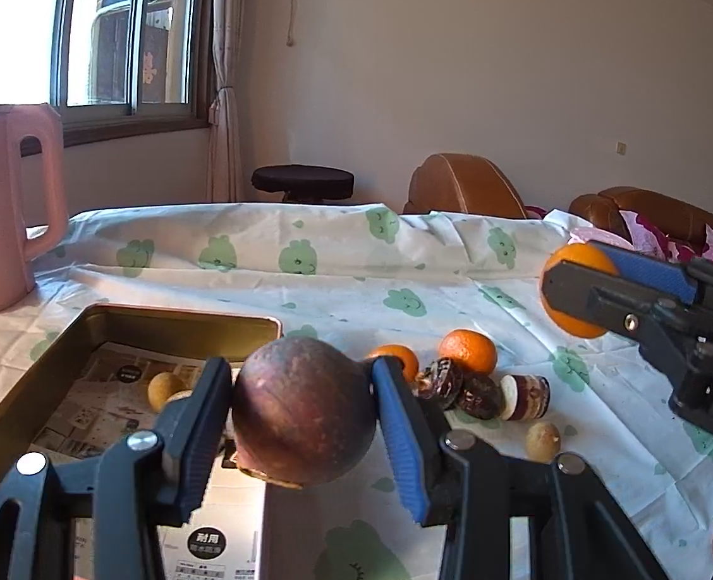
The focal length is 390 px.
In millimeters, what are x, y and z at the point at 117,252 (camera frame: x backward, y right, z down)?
(-377, -270, -41)

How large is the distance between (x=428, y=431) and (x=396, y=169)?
2595 millimetres

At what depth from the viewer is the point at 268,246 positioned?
436mm

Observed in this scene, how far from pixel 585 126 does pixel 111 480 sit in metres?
3.05

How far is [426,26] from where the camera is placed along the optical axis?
210.1 centimetres

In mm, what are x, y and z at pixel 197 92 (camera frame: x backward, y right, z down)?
(-1979, -935, -1199)

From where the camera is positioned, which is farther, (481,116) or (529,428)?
(481,116)

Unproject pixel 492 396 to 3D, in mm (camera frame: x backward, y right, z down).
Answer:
(-252, 97, 74)

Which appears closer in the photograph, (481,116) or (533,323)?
(533,323)

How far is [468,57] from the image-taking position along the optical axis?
2.17 m

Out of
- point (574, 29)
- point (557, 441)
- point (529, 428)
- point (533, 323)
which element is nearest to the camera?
point (557, 441)

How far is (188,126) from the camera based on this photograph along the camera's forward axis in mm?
1895

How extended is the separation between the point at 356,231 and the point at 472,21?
2462 mm

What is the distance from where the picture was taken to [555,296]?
128 millimetres

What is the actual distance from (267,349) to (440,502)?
69mm

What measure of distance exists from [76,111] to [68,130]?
146 mm

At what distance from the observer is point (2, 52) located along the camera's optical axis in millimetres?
661

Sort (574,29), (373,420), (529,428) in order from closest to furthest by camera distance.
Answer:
(373,420)
(529,428)
(574,29)

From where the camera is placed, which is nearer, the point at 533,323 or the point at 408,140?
the point at 533,323

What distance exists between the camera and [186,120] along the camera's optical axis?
185.2 cm

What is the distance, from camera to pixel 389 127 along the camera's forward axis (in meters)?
2.41

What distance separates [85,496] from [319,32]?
2741 millimetres

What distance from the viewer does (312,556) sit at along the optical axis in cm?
15.2
